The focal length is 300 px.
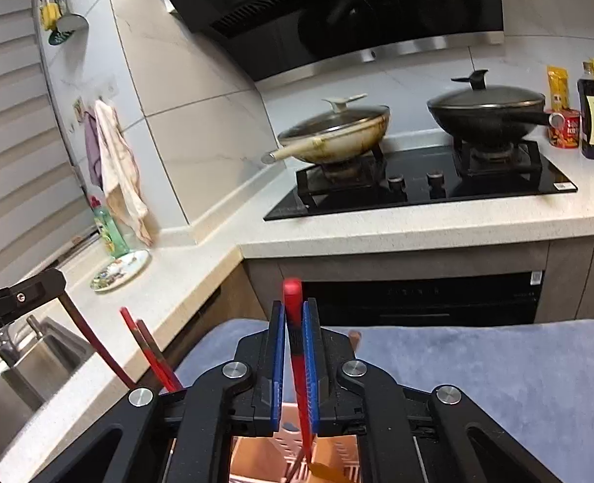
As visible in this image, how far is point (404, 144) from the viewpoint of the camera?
95.8cm

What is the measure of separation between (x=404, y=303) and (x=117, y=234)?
871 millimetres

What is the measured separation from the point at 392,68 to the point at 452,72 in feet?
0.676

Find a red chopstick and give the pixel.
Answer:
[298,356]

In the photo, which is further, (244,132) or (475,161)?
(244,132)

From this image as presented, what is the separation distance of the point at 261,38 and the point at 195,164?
468 mm

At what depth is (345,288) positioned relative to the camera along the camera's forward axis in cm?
66.3

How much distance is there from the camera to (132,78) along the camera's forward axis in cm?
57.4

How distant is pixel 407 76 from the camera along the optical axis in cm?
85.4

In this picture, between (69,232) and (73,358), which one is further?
(69,232)

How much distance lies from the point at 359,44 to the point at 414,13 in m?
0.208

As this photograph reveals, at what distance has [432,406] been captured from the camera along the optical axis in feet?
0.205

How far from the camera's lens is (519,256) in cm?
46.2

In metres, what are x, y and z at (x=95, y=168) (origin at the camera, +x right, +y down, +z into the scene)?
(-0.563, -0.202, 0.699)

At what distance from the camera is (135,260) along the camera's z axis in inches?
30.76

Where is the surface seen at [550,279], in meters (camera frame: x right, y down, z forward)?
(0.514, 0.080, 0.455)

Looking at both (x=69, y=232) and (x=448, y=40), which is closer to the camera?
(x=448, y=40)

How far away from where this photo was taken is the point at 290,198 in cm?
83.7
